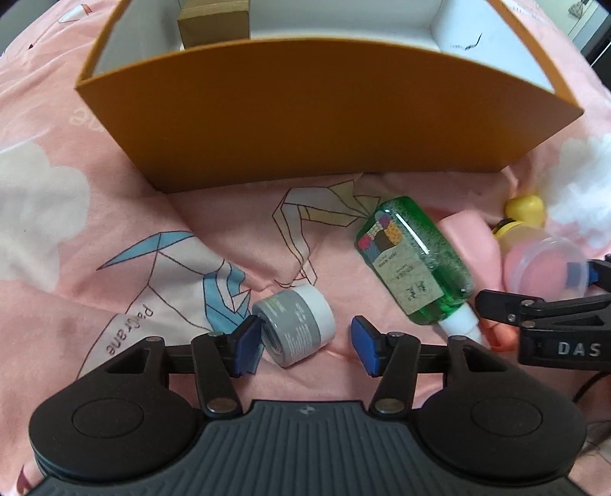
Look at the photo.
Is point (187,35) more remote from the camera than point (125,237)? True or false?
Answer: true
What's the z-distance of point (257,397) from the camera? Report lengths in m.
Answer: 0.14
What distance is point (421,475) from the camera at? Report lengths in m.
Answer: 0.04
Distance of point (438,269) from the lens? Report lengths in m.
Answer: 0.16
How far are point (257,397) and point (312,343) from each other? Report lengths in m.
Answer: 0.04
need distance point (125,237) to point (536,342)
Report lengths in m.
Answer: 0.22
